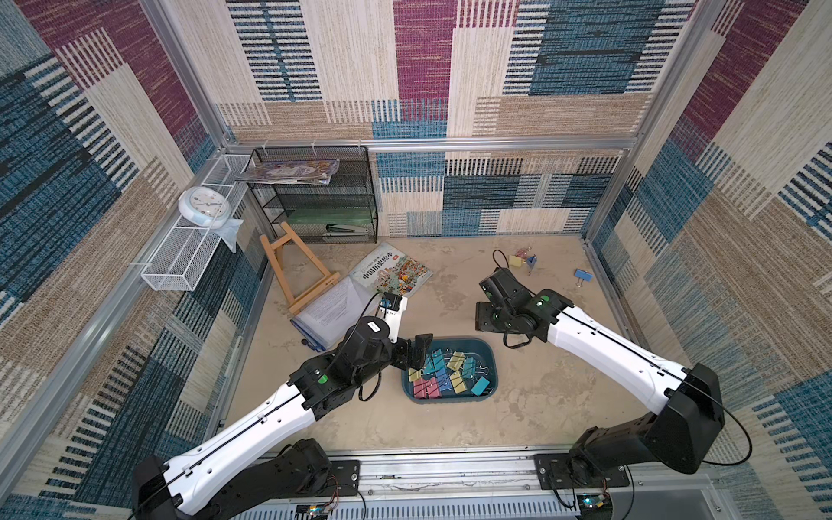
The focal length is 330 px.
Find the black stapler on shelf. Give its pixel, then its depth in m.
(331, 228), 1.124 m
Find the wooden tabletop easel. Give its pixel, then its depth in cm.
(294, 306), 99.3 cm
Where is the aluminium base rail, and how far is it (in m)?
(458, 483), 0.740 m
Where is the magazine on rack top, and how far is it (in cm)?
(319, 172), 88.4 cm
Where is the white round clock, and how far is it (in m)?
(212, 208), 0.772 m
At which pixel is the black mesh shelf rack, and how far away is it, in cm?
(341, 210), 110.5 cm
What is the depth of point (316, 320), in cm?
100.5
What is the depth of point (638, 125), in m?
0.931
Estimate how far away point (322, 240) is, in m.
1.093
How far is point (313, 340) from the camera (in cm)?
95.4
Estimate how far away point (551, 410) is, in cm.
84.1
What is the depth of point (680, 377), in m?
0.436
